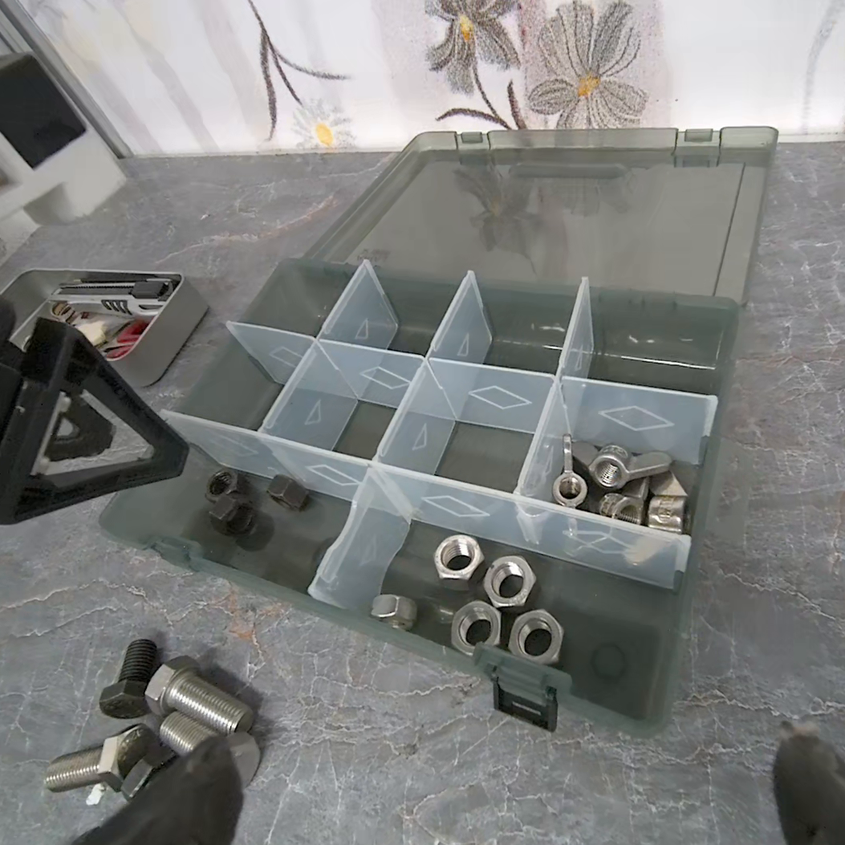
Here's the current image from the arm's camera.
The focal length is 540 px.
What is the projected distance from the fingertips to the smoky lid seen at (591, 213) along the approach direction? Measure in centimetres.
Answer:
Looks like 37.9 cm.
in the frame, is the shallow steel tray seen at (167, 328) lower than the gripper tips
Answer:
No.
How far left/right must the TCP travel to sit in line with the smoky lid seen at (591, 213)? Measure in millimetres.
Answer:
My estimate is 66 mm right.
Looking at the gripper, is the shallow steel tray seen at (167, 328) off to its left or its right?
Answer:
Left, no doubt.
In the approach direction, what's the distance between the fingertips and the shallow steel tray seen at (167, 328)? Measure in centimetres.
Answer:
Close to 35.2 cm.
